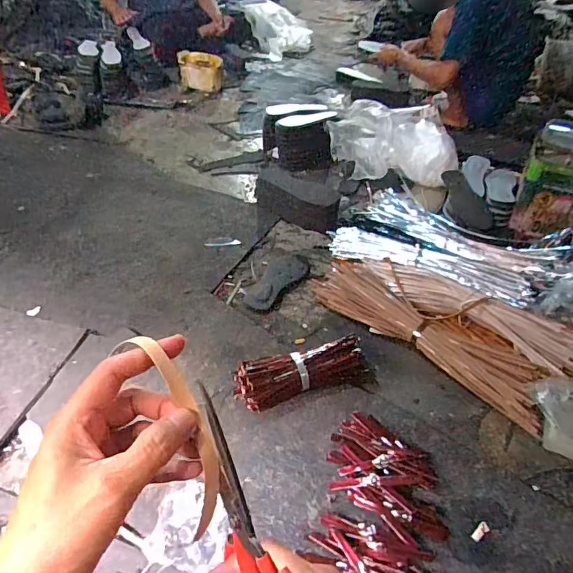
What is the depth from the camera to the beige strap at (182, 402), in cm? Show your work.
Edges: (127, 339), (209, 525)
Real size across the view ~ 12.8 cm
Apparent size = sqrt((209 - 127)**2 + (525 - 339)**2) = 203 px
Focal length ~ 450 px
Distance from the camera = focal length * real size / apparent size = 450 * 12.8 / 203 = 28.4 cm
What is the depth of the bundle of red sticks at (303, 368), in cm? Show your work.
Edges: (234, 391), (365, 356)
Real size across the view ~ 26.2 cm
Apparent size = sqrt((365 - 234)**2 + (391 - 356)**2) = 136 px
Distance from the camera = focal length * real size / apparent size = 450 * 26.2 / 136 = 86.7 cm
